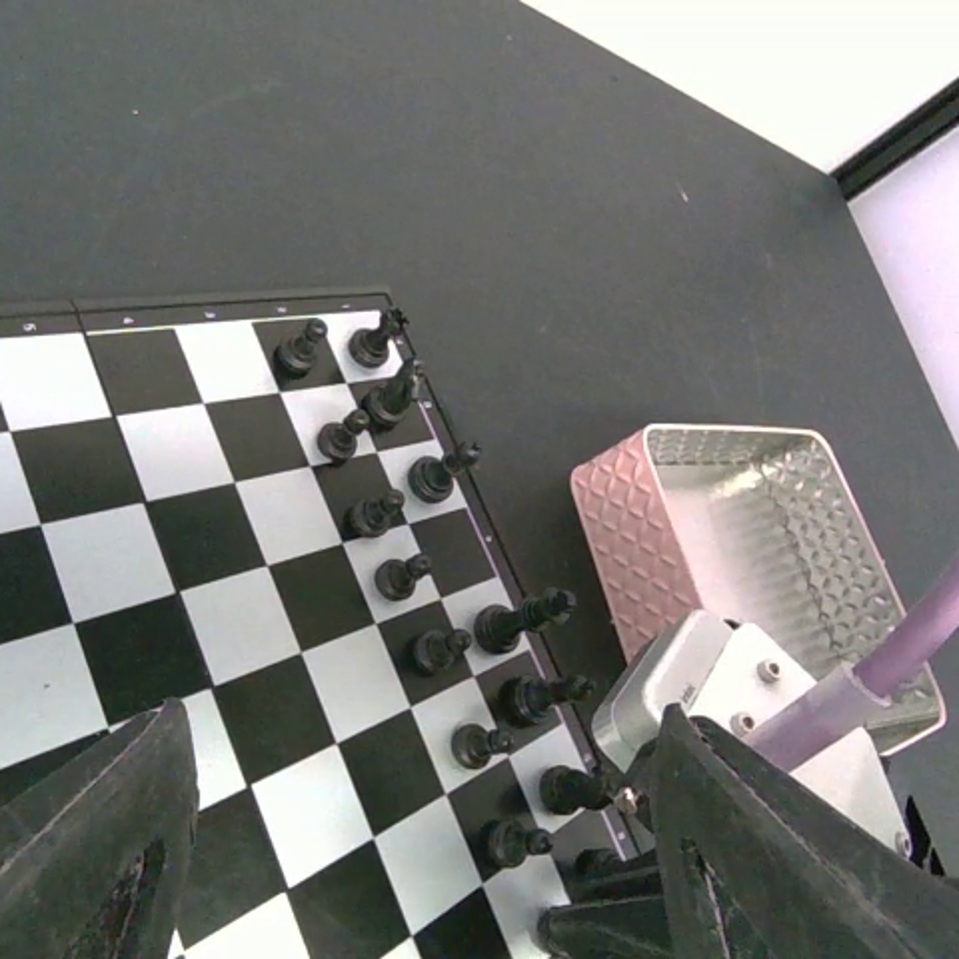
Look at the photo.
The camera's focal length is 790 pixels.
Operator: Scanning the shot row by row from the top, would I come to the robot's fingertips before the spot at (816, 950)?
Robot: Yes.
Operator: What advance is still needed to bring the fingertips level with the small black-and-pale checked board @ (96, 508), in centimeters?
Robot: About 14.3 cm.
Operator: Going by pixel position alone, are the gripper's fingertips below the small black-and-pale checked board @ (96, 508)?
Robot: Yes.
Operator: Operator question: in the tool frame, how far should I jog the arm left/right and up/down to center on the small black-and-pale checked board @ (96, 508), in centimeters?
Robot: 10.4 cm to the left, 4.0 cm down.
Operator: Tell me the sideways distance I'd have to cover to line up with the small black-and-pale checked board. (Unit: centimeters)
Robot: 10.4 cm to the left.
